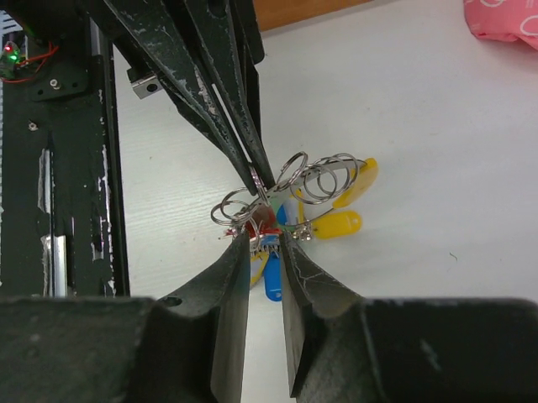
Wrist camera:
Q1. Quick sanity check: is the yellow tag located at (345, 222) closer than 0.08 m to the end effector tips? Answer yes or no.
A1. No.

